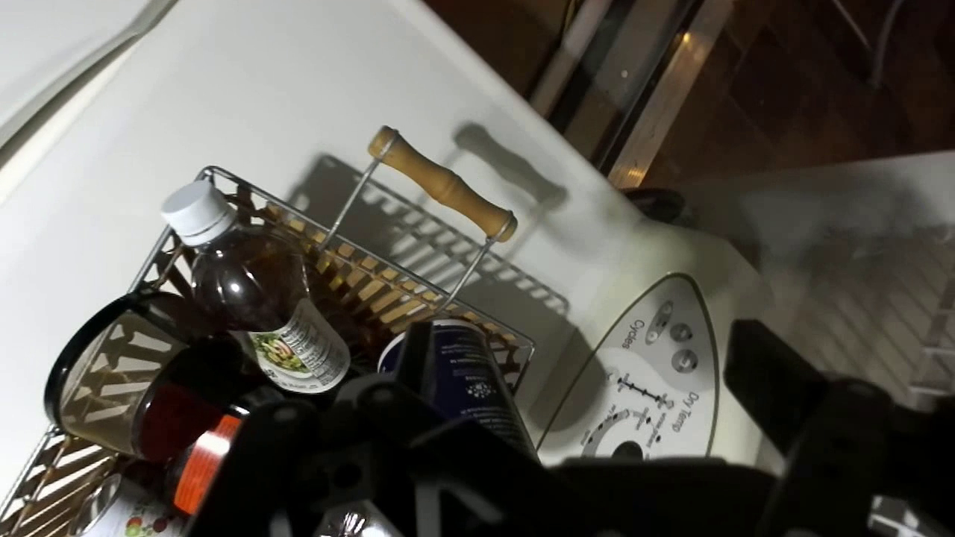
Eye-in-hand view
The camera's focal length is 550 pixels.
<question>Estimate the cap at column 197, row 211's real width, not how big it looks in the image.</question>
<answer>About 3.0 cm</answer>
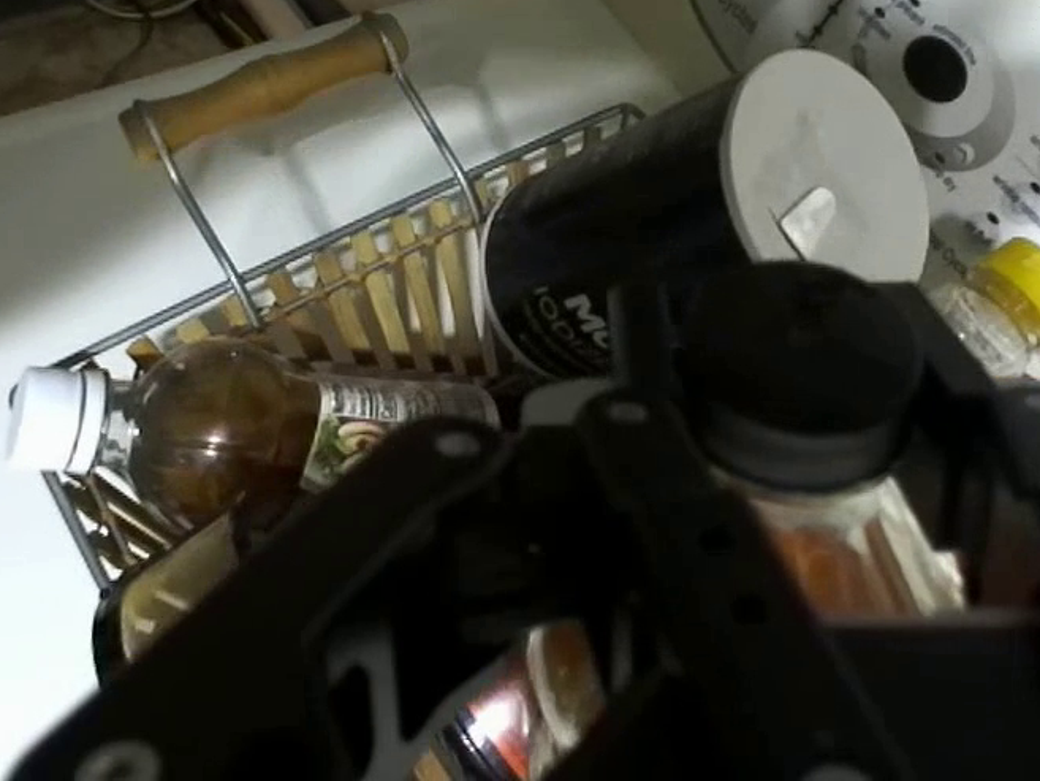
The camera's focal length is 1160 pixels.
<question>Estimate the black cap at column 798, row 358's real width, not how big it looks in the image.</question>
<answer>About 2.9 cm</answer>
